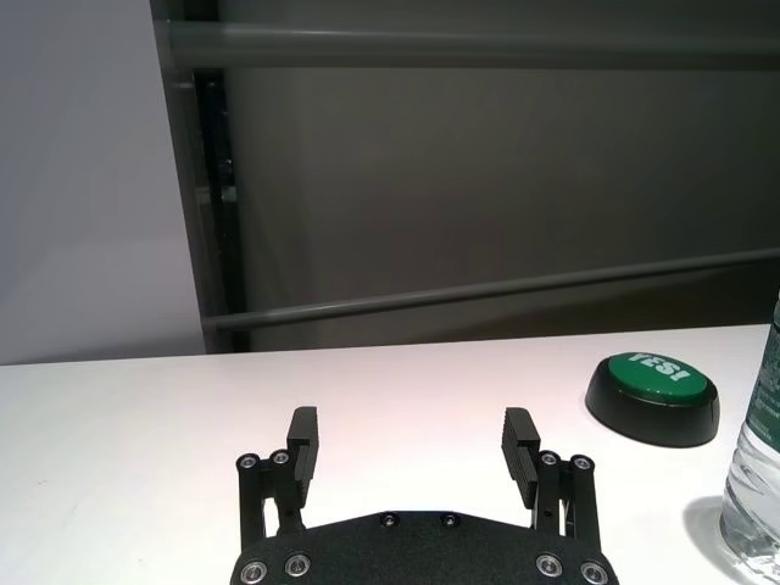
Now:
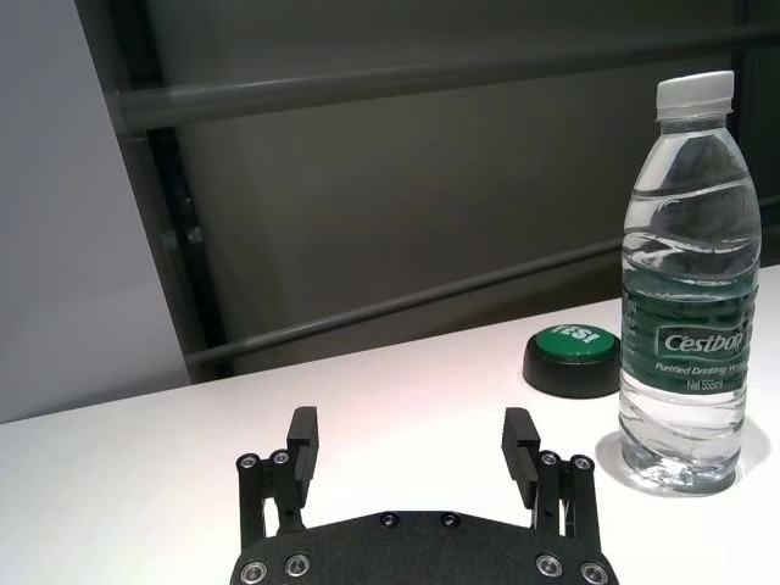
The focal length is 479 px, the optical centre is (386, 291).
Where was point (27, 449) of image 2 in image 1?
[21, 399]
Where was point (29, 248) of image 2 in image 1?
[51, 180]
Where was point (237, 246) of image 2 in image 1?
[271, 211]
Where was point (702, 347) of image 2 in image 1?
out of view
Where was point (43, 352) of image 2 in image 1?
[53, 296]
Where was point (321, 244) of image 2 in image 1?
[360, 221]
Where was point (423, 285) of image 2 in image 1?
[460, 280]
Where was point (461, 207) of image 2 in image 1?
[513, 202]
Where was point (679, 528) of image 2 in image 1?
out of view
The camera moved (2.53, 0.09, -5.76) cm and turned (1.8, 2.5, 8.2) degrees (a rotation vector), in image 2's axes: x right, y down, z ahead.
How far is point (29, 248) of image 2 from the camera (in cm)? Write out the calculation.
Same point in image 1: (51, 180)
Lens distortion: small
Without the rotation = (51, 180) rotated by (-1.8, -2.5, -8.2) degrees = (9, 244)
Disparity in x = 9 − 29 = -20 px
Pixels from centre = 9 − 386 = -377 px
Depth = (focal length × move right − pixels from centre × move ahead) ÷ disparity = (479 × 2.53 − (-377) × (-5.76)) ÷ (-20) = (1211.87 − 2171.52) ÷ (-20) = -959.65 ÷ (-20) = 48.0 cm
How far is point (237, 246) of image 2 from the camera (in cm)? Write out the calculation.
Same point in image 1: (271, 211)
Lens distortion: small
Without the rotation = (271, 211) rotated by (-1.8, -2.5, -8.2) degrees = (240, 244)
Disparity in x = 240 − 237 = 3 px, too small to triangulate
Depth ≈ 90.2 cm
